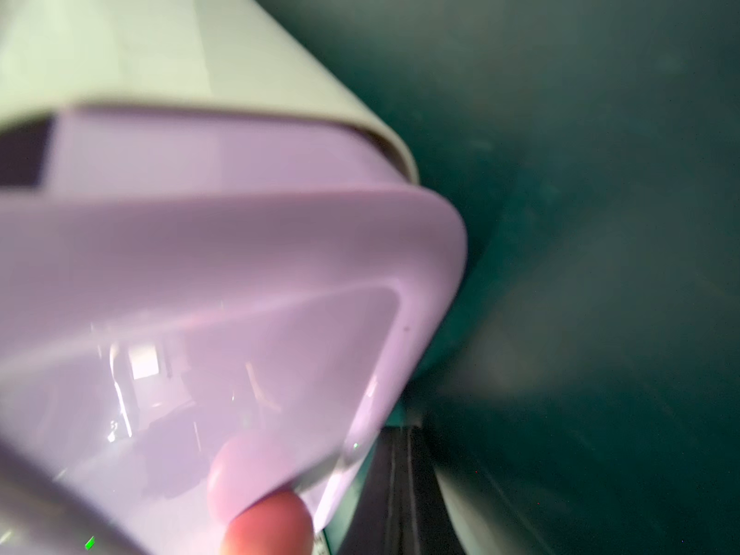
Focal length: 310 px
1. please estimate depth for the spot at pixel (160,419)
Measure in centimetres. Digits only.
6
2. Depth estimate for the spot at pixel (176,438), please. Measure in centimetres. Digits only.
7
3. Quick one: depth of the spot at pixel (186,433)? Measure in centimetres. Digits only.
7
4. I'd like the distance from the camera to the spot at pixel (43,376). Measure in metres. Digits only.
0.05
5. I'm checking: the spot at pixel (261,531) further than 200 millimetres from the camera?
nope
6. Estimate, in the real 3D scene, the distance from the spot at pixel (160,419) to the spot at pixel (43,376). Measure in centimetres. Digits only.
2
